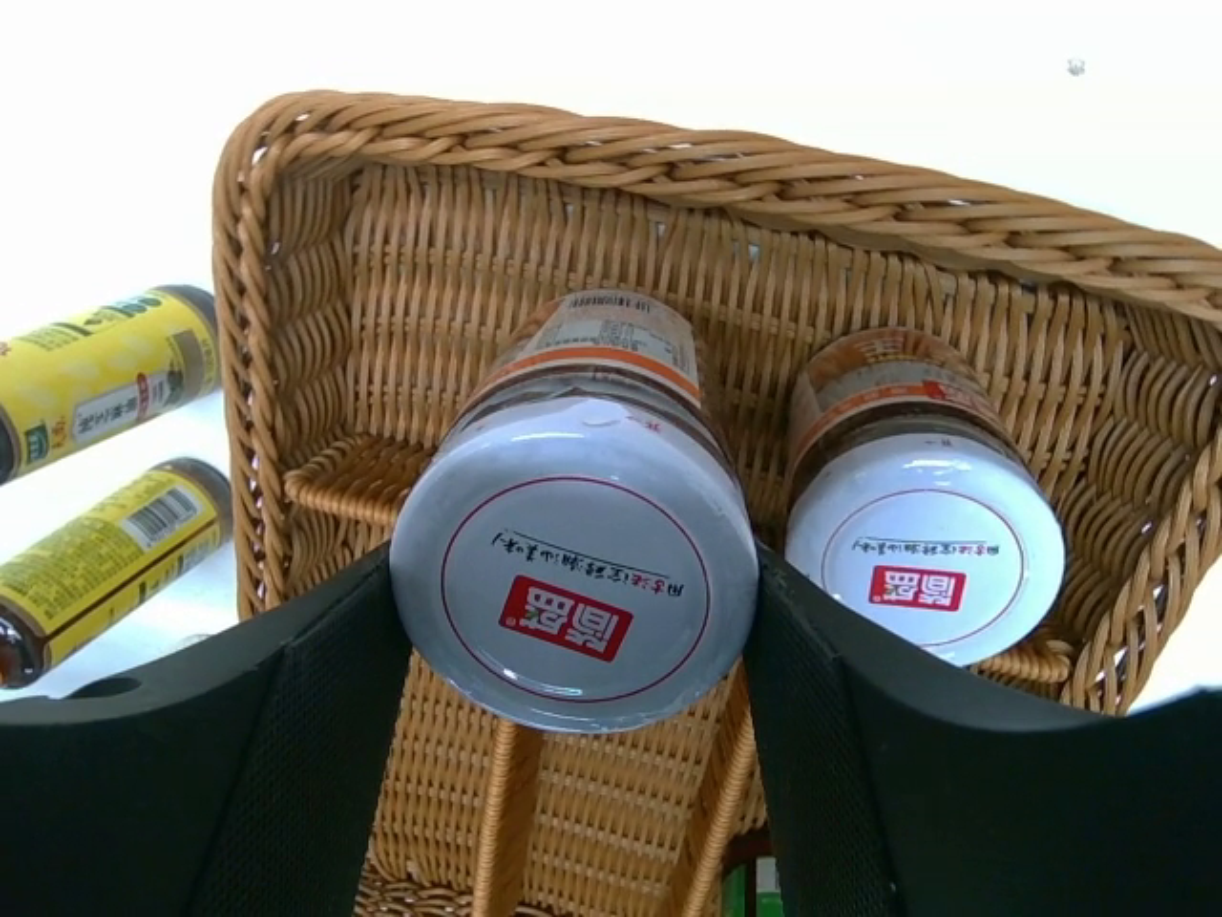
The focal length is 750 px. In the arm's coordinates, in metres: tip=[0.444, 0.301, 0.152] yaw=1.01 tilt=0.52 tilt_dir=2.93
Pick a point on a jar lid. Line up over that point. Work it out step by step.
Jar lid: pixel (923, 530)
Where the gripper would land: (579, 553)
Offset right in the image ≈ 0.071 m
Offset up in the image ≈ -0.004 m
Image right, in the arm's axes = (cos(yaw), sin(yaw)) = (cos(1.01), sin(1.01)) = (0.532, 0.847)
Image up, in the arm's axes = (-sin(yaw), cos(yaw)) = (-0.847, 0.532)
Move = offset right × image right + offset up × image up = 0.071 × (0.532, 0.847) + (-0.004) × (-0.847, 0.532) = (0.041, 0.058) m
New position = tip + move = (0.444, 0.301) + (0.041, 0.058) = (0.485, 0.359) m
Distance to move = √(0.041² + 0.058²) = 0.071 m
Lined up before the move (within 0.02 m)? 0.071 ≥ 0.02, so no
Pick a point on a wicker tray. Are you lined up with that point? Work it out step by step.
Wicker tray: pixel (392, 230)
Where the gripper would land: (579, 553)
Offset right in the image ≈ -0.096 m
Offset up in the image ≈ 0.048 m
Image right, in the arm's axes = (cos(yaw), sin(yaw)) = (cos(1.01), sin(1.01)) = (0.532, 0.847)
Image up, in the arm's axes = (-sin(yaw), cos(yaw)) = (-0.847, 0.532)
Move = offset right × image right + offset up × image up = -0.096 × (0.532, 0.847) + 0.048 × (-0.847, 0.532) = (-0.092, -0.056) m
New position = tip + move = (0.444, 0.301) + (-0.092, -0.056) = (0.352, 0.245) m
Distance to move = √((-0.092)² + (-0.056)²) = 0.108 m
Lined up (within 0.02 m)? 0.108 ≥ 0.02, so no
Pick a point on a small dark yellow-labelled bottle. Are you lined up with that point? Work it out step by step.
Small dark yellow-labelled bottle: pixel (73, 583)
Where the gripper would land: (579, 553)
Offset right in the image ≈ -0.192 m
Offset up in the image ≈ -0.064 m
Image right, in the arm's axes = (cos(yaw), sin(yaw)) = (cos(1.01), sin(1.01)) = (0.532, 0.847)
Image up, in the arm's axes = (-sin(yaw), cos(yaw)) = (-0.847, 0.532)
Move = offset right × image right + offset up × image up = -0.192 × (0.532, 0.847) + (-0.064) × (-0.847, 0.532) = (-0.048, -0.197) m
New position = tip + move = (0.444, 0.301) + (-0.048, -0.197) = (0.396, 0.104) m
Distance to move = √((-0.048)² + (-0.197)²) = 0.203 m
Lined up (within 0.02 m)? 0.203 ≥ 0.02, so no
